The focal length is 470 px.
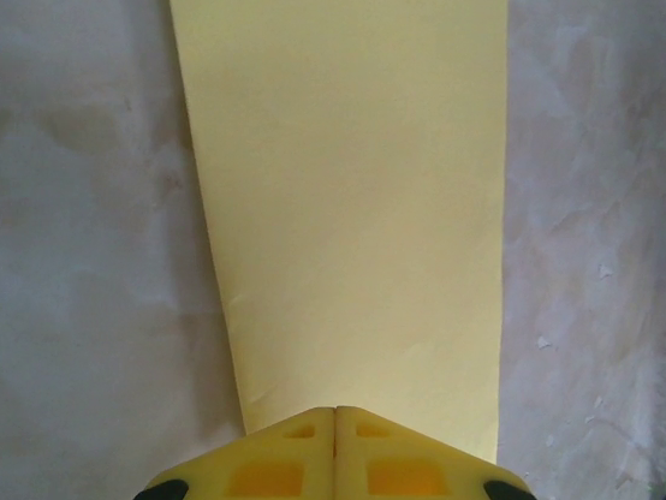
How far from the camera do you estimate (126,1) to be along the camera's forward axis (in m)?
0.072

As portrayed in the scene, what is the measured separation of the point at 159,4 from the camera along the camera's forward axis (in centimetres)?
7.5

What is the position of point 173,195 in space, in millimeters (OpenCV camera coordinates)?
(-28, -10, 82)

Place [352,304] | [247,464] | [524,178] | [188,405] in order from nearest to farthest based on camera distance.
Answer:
[247,464] < [188,405] < [352,304] < [524,178]

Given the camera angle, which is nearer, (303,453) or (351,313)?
(303,453)

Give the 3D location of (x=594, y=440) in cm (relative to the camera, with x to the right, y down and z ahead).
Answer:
(13.4, 9.8, 23.9)

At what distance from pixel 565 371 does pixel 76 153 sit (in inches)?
7.91

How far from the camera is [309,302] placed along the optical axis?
105mm

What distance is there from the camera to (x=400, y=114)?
4.44 inches

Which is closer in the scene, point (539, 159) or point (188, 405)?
point (188, 405)

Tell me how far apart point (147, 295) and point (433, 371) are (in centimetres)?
8.9

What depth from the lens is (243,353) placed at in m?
0.097

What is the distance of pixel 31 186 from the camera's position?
0.226 feet

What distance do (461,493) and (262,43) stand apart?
8.1 cm

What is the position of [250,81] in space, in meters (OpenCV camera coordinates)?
(-0.015, -0.031, 0.088)

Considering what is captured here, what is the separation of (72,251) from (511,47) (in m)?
0.125

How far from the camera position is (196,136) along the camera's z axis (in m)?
0.083

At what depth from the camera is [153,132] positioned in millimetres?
78

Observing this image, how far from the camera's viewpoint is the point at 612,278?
21.5 centimetres

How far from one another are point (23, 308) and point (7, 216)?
14 mm

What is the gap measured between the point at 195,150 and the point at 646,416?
0.327m

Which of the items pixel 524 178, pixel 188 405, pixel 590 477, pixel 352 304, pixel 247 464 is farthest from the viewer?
pixel 590 477
